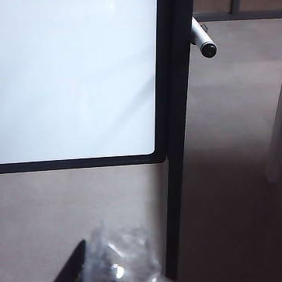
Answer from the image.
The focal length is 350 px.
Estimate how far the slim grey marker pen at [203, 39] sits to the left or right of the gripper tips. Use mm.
right 86mm

